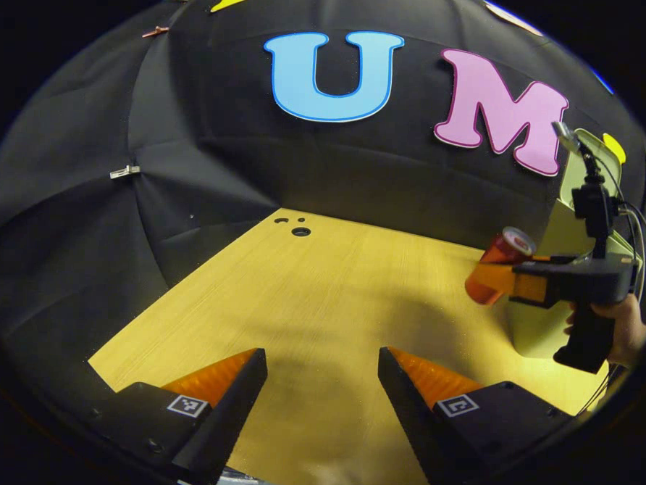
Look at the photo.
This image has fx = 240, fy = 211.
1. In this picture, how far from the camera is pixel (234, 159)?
I'd say 653 mm.
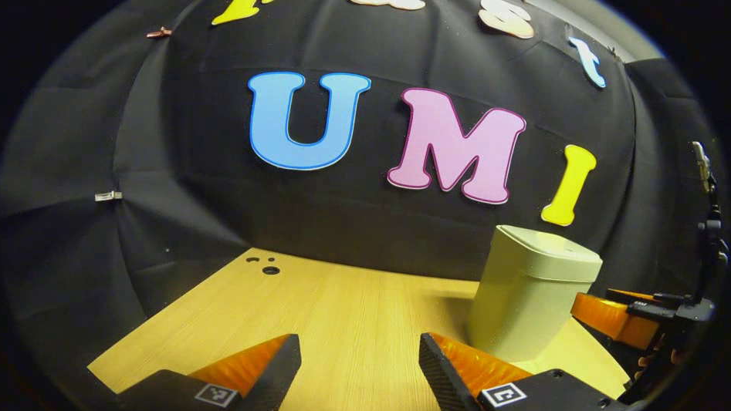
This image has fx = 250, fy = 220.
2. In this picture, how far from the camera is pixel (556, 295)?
I'd say 307 mm.
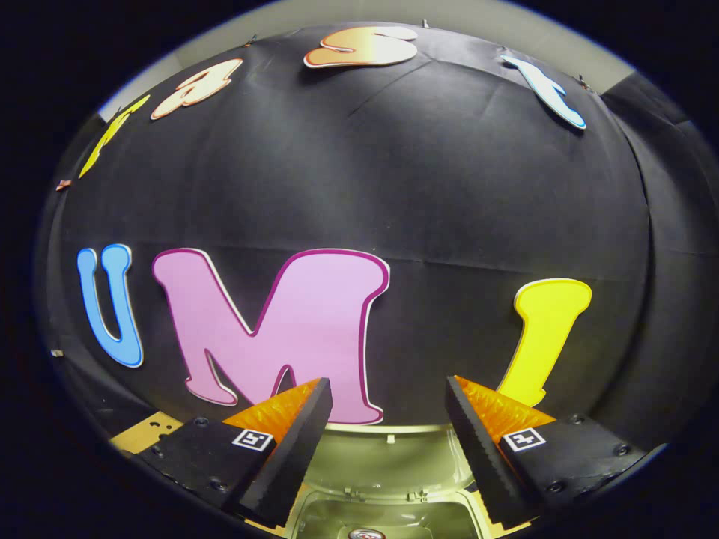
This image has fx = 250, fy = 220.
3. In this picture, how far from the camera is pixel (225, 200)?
I'd say 260 mm.
